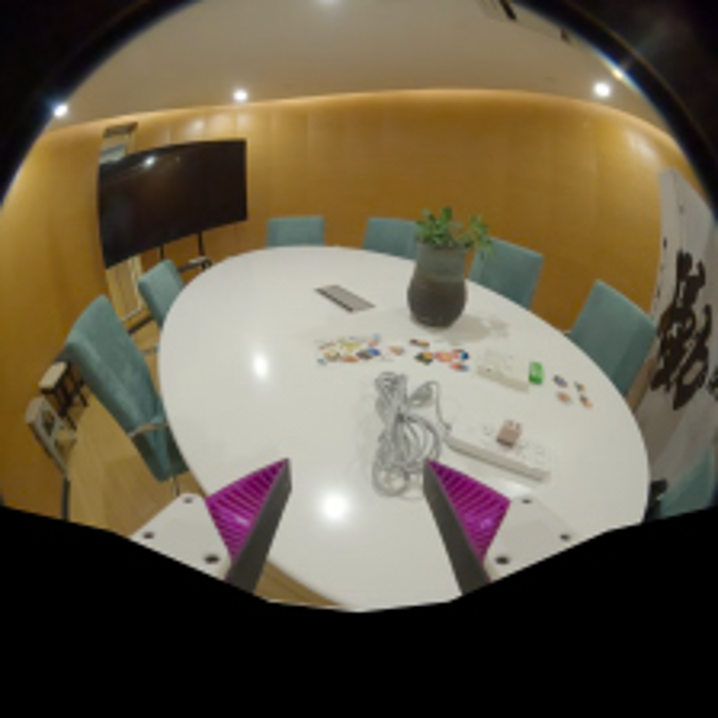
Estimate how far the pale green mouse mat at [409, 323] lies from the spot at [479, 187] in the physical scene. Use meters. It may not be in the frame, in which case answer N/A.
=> N/A
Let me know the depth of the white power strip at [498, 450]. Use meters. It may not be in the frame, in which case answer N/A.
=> 0.46
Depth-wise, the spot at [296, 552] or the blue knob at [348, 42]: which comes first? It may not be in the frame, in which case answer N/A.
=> N/A
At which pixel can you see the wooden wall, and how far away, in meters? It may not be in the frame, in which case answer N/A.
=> [386, 161], 2.73 metres
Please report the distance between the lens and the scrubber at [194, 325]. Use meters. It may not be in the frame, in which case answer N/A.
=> N/A
